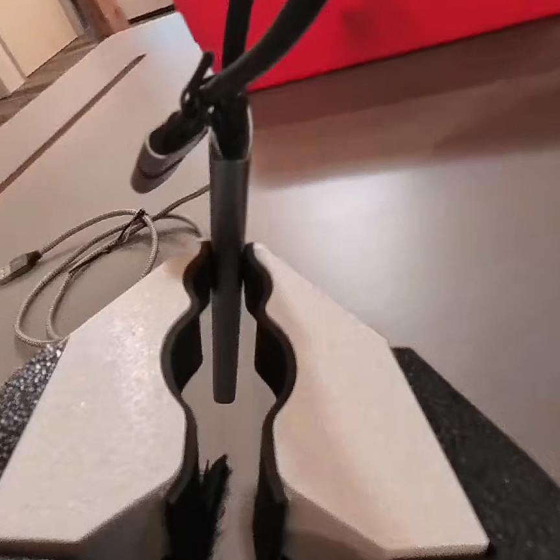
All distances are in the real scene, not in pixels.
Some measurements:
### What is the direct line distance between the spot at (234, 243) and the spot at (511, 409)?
Just about 11.0 centimetres.

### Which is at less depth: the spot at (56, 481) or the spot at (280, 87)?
Should be the spot at (56, 481).

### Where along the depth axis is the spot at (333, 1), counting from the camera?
Around 37.7 centimetres.

